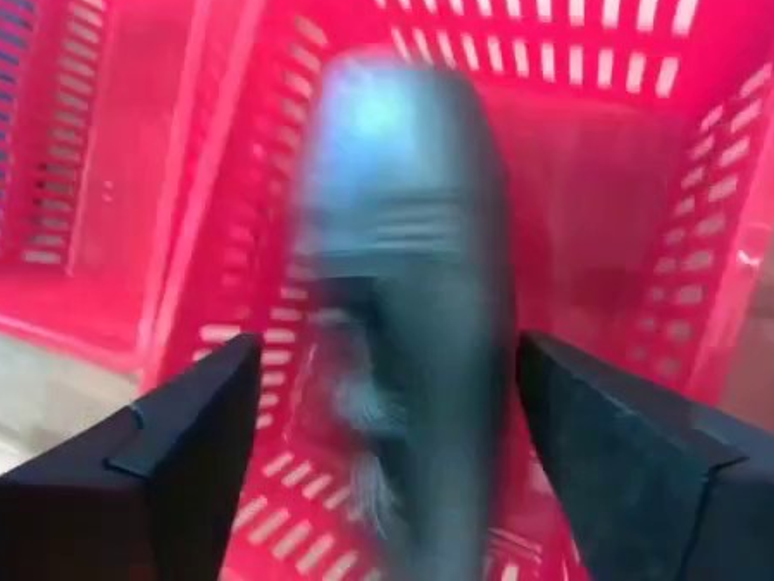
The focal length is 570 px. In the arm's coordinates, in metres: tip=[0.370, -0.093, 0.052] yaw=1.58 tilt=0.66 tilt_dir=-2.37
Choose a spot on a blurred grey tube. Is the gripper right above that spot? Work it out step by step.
Blurred grey tube: pixel (402, 219)
Going straight down, the gripper lands at: (406, 366)
Error right in the image ≈ -0.001 m
Error up in the image ≈ 0.029 m
Image right, in the arm's axes = (cos(yaw), sin(yaw)) = (cos(1.58), sin(1.58)) = (-0.009, 1.000)
Image up, in the arm's axes = (-sin(yaw), cos(yaw)) = (-1.000, -0.009)
Move = error right × image right + error up × image up = -0.001 × (-0.009, 1.000) + 0.029 × (-1.000, -0.009) = (-0.029, -0.001) m
Goal = tip + move = (0.370, -0.093) + (-0.029, -0.001) = (0.341, -0.094) m
Distance to move = √((-0.029)² + (-0.001)²) = 0.029 m
Lined up (within 0.02 m)? 0.029 ≥ 0.02, so no
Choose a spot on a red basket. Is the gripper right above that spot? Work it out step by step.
Red basket: pixel (764, 168)
Going straight down, the gripper lands at: (406, 366)
Error right in the image ≈ 0.058 m
Error up in the image ≈ 0.030 m
Image right, in the arm's axes = (cos(yaw), sin(yaw)) = (cos(1.58), sin(1.58)) = (-0.009, 1.000)
Image up, in the arm's axes = (-sin(yaw), cos(yaw)) = (-1.000, -0.009)
Move = error right × image right + error up × image up = 0.058 × (-0.009, 1.000) + 0.030 × (-1.000, -0.009) = (-0.031, 0.058) m
Goal = tip + move = (0.370, -0.093) + (-0.031, 0.058) = (0.339, -0.035) m
Distance to move = √((-0.031)² + 0.058²) = 0.066 m
Lined up (within 0.02 m)? 0.066 ≥ 0.02, so no
